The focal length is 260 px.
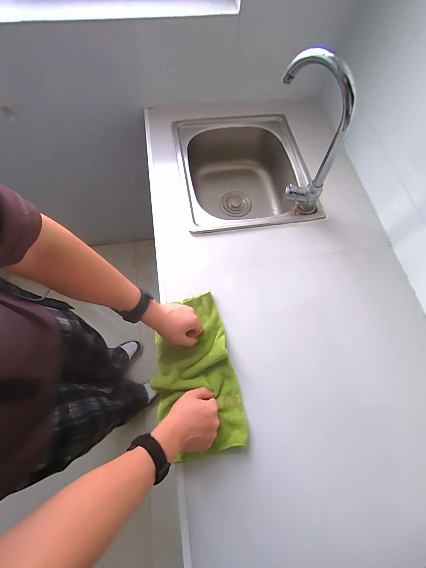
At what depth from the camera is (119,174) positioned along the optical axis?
96.5cm

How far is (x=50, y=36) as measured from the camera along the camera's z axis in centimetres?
67.9

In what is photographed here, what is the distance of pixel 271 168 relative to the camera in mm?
857

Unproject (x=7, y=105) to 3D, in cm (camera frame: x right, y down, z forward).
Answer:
(-61.2, -53.3, 77.7)

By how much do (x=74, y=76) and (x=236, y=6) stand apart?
486mm

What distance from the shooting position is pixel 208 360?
523mm

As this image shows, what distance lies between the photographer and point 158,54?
2.430ft

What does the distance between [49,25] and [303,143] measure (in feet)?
2.766

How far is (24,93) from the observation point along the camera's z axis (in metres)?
0.767

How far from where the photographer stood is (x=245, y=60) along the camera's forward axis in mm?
735

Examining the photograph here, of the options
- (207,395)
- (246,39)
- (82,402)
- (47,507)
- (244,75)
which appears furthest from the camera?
(244,75)

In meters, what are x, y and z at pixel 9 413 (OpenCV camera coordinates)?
(-0.283, 0.180, 0.363)

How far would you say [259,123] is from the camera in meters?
0.831

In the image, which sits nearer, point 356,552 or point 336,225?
point 356,552

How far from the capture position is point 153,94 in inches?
31.66

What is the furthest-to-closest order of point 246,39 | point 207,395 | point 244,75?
point 244,75 > point 246,39 > point 207,395

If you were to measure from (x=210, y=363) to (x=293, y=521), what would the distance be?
16.02 inches

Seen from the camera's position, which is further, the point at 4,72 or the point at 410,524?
the point at 4,72

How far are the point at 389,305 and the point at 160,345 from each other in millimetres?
547

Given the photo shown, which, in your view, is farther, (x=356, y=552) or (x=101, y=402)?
(x=101, y=402)

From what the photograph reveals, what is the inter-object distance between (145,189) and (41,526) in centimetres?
96.7

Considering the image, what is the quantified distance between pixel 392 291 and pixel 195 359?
19.28 inches

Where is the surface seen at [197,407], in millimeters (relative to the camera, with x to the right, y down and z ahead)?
(-26, 214, 452)
